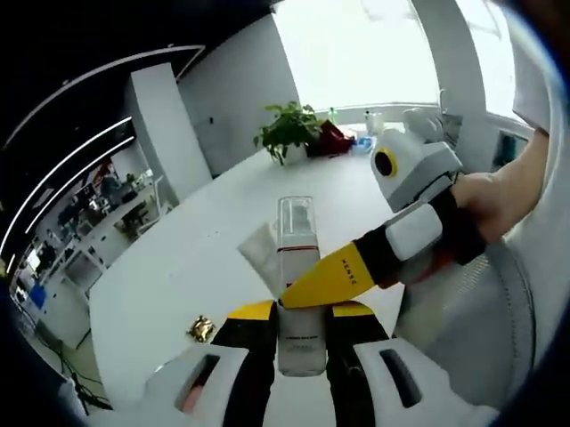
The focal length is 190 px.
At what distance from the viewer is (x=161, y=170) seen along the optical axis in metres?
2.258

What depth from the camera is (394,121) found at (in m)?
1.715

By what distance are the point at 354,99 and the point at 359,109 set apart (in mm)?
147

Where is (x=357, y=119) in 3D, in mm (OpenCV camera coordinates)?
(826, -1128, 1968)

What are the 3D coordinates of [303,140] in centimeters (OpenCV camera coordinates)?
(7.1, -36.1, 89.4)

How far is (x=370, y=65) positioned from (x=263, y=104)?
1.582m

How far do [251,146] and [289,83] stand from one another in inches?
48.53

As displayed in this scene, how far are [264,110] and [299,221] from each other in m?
2.774

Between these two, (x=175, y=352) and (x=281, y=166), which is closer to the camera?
(x=175, y=352)

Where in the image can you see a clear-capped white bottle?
(297, 231)

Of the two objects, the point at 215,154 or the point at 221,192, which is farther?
the point at 215,154

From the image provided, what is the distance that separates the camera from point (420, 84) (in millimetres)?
1318

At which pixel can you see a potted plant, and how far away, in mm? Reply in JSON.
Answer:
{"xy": [289, 129], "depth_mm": 864}

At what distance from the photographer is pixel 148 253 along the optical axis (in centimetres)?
65.8

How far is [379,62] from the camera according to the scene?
4.641 ft

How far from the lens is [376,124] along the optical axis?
1.186 m

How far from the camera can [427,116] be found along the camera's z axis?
0.113 meters

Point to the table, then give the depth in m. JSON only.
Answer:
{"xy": [178, 267], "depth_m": 0.524}

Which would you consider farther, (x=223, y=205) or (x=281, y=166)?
(x=281, y=166)

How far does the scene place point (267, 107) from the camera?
933 mm

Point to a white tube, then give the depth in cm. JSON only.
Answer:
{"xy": [258, 253], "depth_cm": 25.0}
